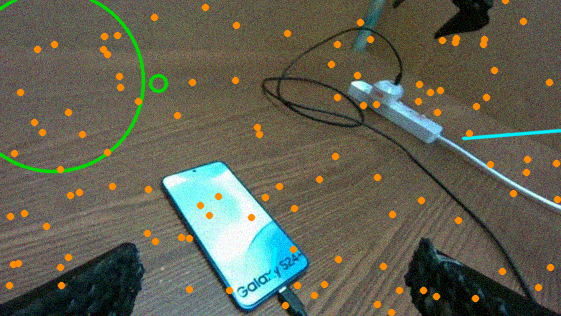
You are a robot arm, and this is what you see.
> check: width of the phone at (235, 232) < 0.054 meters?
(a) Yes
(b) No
b
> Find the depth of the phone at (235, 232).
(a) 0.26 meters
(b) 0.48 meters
a
